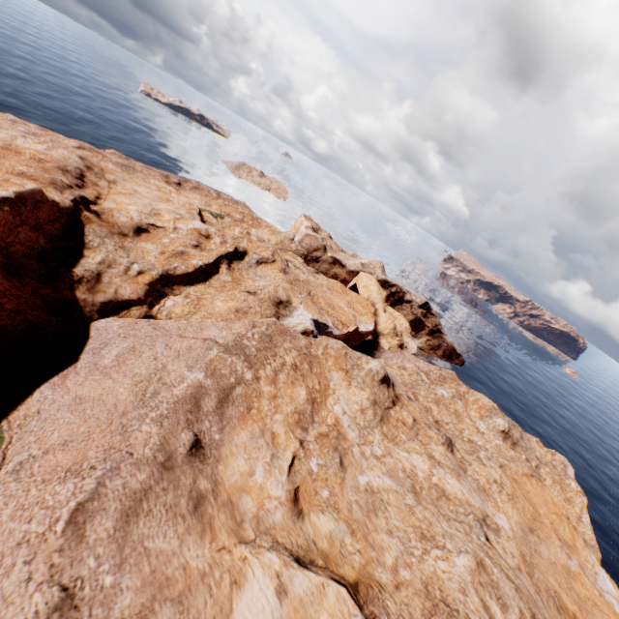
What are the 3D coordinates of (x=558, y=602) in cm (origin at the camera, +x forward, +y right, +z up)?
(2047, 1647, -1935)

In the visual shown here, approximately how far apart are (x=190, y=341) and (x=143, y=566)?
13202mm

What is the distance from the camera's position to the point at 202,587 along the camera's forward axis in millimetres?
11383

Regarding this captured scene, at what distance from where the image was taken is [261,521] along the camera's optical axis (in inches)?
603

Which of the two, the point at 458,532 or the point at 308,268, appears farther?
the point at 308,268

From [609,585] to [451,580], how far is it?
19402 millimetres

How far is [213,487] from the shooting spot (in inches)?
592

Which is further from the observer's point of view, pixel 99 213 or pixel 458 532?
pixel 99 213

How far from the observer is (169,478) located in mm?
13992

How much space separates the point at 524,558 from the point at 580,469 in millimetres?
64178

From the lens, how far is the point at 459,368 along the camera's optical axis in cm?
7662

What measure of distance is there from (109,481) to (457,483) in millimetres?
23514

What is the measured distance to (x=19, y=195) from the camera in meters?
19.2

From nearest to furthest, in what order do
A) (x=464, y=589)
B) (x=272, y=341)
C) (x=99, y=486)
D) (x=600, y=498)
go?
(x=99, y=486) → (x=464, y=589) → (x=272, y=341) → (x=600, y=498)

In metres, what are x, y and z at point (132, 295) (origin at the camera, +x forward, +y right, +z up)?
(25.34, -14.53, 1.15)

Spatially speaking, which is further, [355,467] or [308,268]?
[308,268]

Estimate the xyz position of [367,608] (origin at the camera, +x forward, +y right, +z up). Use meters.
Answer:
(14.65, 2.72, -14.17)

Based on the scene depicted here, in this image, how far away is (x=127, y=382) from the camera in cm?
1825

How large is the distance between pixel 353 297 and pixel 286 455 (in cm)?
3598

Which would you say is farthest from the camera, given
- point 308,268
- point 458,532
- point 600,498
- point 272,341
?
point 600,498

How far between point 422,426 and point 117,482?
25.6m

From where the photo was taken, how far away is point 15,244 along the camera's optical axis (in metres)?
19.0

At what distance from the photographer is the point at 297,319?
104 feet
